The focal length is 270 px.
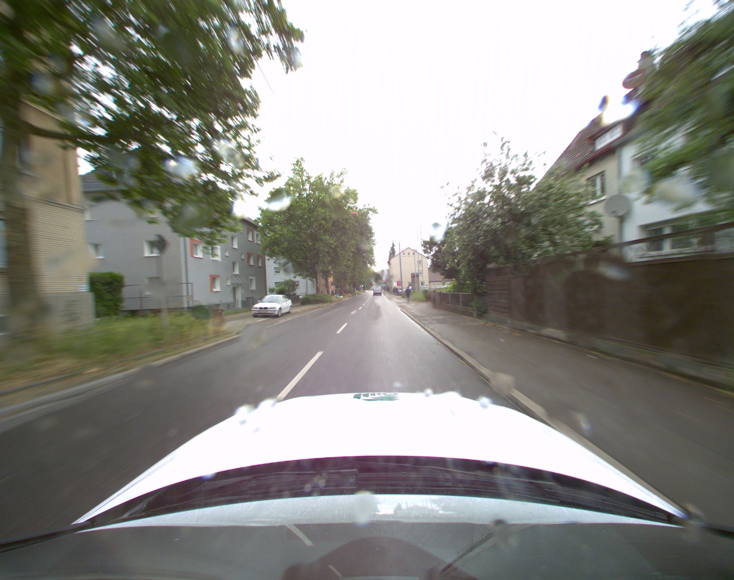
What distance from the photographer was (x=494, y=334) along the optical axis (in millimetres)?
7927

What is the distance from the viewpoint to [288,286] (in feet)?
137

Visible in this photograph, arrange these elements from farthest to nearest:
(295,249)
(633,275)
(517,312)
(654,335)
(295,249) > (517,312) > (633,275) > (654,335)

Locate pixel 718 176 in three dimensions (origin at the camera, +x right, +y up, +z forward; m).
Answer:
(5.19, 1.66, 4.11)

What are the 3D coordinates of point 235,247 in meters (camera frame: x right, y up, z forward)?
(-14.26, 4.24, 28.65)

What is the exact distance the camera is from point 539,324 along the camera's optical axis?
291 inches

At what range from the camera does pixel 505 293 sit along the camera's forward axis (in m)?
9.28

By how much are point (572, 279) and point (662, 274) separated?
75.2 inches

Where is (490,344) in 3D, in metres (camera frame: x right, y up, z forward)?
(2.86, -1.35, 6.64)

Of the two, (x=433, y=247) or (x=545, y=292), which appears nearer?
(x=545, y=292)

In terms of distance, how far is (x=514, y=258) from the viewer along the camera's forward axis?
1069 cm

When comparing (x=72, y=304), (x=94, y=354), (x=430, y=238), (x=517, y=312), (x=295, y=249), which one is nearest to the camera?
(x=94, y=354)

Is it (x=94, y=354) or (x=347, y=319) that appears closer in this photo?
(x=94, y=354)

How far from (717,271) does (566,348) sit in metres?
2.74

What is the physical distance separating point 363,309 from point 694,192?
709 inches

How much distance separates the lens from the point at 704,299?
11.9 ft

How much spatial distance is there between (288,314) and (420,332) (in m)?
12.9

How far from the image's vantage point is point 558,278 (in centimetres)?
652

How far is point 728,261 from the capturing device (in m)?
3.34

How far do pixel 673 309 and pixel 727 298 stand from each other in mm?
630

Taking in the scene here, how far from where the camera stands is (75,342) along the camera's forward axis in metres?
5.57

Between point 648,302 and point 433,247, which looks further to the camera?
point 433,247

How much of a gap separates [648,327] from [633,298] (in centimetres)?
50
